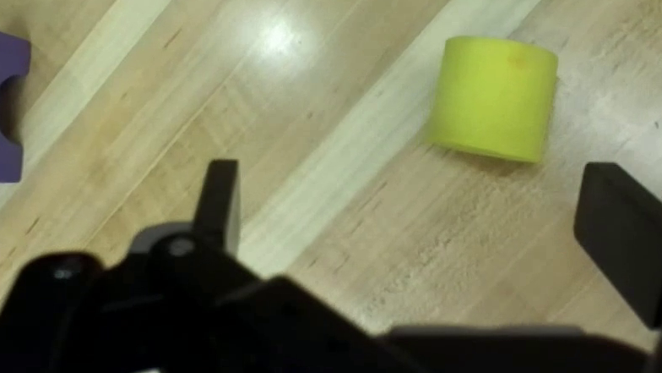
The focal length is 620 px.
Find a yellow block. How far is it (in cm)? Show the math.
Position in the image: (496, 73)
Edges: (482, 154), (504, 40)
Size in the image = sqrt((504 - 482)**2 + (154 - 40)**2) = 116 px
Physical size ~ 3.7 cm
Distance = focal length * physical size / size in the image = 620 * 3.7 / 116 = 19.8 cm
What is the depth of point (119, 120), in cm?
30.4
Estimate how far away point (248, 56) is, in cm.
28.0
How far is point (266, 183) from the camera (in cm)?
26.6
